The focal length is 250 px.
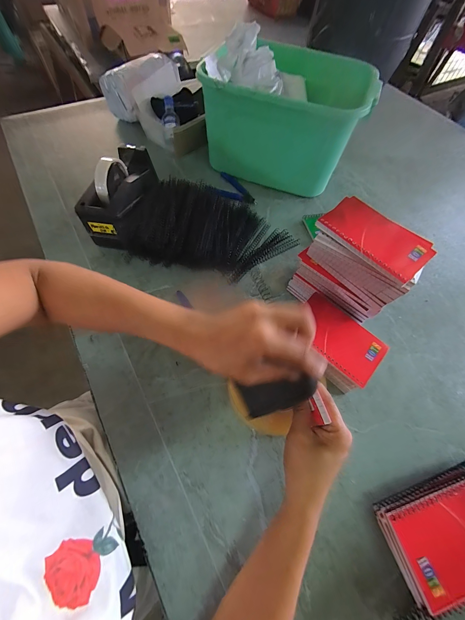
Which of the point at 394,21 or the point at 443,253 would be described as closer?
the point at 443,253

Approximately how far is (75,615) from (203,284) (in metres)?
0.398

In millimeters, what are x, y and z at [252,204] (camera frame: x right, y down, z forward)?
(46, -237, 568)

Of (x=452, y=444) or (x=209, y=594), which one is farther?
(x=452, y=444)

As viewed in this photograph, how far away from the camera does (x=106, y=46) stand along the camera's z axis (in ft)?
3.706

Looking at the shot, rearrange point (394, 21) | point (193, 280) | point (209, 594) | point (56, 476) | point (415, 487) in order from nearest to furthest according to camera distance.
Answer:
point (56, 476), point (209, 594), point (415, 487), point (193, 280), point (394, 21)

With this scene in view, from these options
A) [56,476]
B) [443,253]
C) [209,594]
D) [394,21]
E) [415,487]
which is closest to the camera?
[56,476]

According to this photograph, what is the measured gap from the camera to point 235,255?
48.0 cm

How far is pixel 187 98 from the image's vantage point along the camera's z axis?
671 mm

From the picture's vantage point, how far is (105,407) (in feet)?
1.206

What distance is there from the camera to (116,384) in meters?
0.381

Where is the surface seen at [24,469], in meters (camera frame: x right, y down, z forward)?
(-0.154, 0.118, 0.188)

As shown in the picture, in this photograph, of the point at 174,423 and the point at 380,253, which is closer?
the point at 380,253

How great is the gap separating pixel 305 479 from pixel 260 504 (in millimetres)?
120

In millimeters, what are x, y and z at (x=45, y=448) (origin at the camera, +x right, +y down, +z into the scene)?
(-152, 113, 206)

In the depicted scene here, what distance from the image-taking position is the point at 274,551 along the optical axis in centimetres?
23.4

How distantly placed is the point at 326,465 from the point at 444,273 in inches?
19.51

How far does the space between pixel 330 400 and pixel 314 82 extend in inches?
28.49

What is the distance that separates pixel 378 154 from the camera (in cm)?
74.4

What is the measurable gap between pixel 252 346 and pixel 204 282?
0.285m

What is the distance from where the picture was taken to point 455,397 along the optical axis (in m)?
0.395

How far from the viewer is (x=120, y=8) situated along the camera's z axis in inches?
47.54

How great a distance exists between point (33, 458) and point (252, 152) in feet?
2.026
